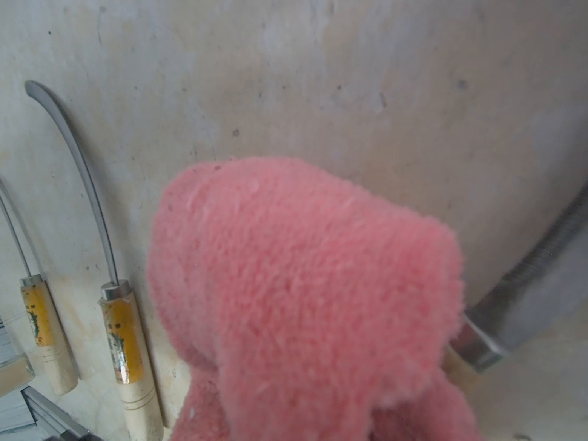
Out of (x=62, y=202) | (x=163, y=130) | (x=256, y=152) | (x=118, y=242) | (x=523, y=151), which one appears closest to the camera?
(x=523, y=151)

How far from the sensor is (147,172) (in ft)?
0.463

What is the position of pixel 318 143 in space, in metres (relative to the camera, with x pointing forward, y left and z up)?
(0.091, -0.009, 0.025)

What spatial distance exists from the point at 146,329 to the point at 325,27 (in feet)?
0.678

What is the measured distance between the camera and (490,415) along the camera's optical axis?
83 millimetres

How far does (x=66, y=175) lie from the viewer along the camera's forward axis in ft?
0.624

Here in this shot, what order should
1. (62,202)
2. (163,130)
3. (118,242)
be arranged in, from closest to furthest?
(163,130) < (118,242) < (62,202)

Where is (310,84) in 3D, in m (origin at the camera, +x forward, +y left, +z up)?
(0.088, -0.006, 0.042)

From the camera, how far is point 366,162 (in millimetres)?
85

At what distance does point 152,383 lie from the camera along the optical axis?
19.0cm

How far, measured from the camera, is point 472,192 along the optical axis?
2.85 inches

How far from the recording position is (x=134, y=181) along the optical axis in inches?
5.88

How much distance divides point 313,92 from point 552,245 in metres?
0.077

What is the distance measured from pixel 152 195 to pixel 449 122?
5.62 inches

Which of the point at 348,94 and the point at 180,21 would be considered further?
the point at 180,21

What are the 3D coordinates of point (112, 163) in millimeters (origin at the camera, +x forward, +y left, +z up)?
(156, 111, 32)

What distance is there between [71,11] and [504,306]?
9.24 inches

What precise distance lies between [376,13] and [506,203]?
0.060m

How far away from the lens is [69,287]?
24.1 cm

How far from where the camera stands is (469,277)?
7.6 cm

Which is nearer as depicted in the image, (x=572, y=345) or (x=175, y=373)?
(x=572, y=345)

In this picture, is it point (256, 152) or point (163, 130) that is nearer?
point (256, 152)

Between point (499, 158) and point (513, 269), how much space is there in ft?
0.093
